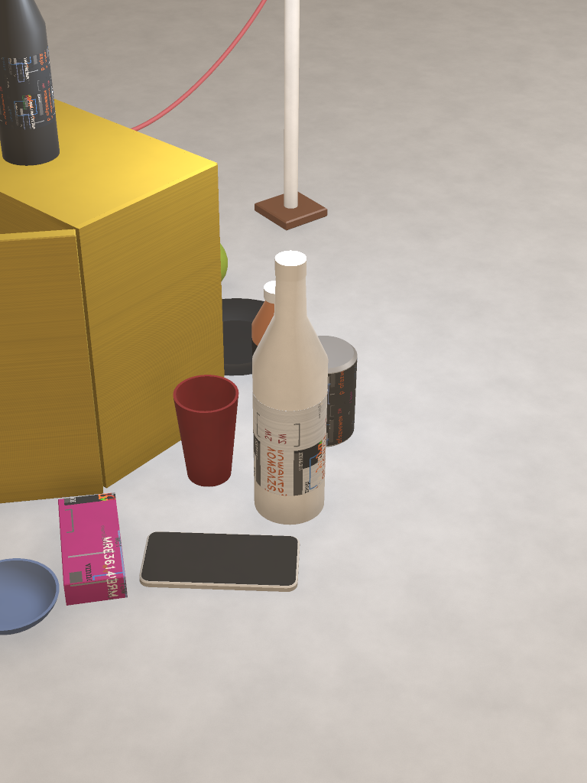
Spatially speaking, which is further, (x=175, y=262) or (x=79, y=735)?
(x=175, y=262)

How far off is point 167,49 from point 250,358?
1.130 meters

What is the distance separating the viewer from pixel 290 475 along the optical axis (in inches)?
49.73

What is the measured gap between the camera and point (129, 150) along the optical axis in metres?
1.310

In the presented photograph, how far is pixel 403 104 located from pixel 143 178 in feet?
3.572

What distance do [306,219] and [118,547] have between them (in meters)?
0.773

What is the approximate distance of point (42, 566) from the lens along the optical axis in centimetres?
121.1

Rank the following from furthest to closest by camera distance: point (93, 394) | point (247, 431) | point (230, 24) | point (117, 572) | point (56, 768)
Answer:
point (230, 24) > point (247, 431) > point (93, 394) > point (117, 572) > point (56, 768)

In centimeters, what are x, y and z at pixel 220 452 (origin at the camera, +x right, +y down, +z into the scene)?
(-7.9, 6.6, 132.4)

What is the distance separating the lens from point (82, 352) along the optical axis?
4.034 ft

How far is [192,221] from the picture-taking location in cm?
128.5

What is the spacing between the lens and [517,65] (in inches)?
94.51

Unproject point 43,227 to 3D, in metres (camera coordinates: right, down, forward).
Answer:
(-0.315, -0.207, 1.551)

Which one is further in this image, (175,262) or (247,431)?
(247,431)

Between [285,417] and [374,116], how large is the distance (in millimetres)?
1110

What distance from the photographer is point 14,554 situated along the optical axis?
1262mm

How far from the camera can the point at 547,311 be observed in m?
1.656

